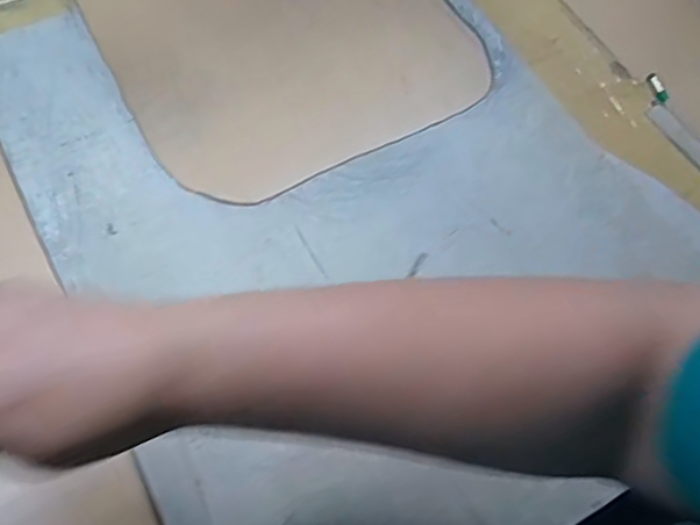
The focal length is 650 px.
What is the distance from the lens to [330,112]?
487 millimetres

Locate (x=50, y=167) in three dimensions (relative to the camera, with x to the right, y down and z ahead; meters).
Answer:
(-0.204, -0.064, 0.431)

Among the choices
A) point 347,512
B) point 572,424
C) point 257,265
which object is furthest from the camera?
point 257,265

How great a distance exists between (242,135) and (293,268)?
114mm

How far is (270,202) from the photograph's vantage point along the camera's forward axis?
0.443 meters

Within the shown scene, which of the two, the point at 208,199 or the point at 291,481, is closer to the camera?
the point at 291,481

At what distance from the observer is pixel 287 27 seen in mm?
518

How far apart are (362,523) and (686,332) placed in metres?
0.203

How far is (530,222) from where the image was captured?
1.507 feet

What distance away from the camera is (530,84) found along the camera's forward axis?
52.5cm

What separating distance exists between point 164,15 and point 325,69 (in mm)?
136

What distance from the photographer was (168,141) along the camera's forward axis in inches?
17.98

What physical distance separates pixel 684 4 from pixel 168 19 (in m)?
0.438

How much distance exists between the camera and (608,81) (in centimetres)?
53.3

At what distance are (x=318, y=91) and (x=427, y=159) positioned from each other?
10.0cm

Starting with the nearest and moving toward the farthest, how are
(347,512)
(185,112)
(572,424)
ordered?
(572,424)
(347,512)
(185,112)

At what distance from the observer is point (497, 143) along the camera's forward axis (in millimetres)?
483

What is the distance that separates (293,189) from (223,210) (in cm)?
5.0

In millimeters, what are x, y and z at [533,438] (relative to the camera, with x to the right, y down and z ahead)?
(69, 68, 255)

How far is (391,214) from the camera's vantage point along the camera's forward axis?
1.479 ft

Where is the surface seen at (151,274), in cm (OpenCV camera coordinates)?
(-12.7, 0.8, 40.8)

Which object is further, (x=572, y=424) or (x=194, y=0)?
(x=194, y=0)

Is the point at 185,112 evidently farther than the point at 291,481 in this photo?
Yes
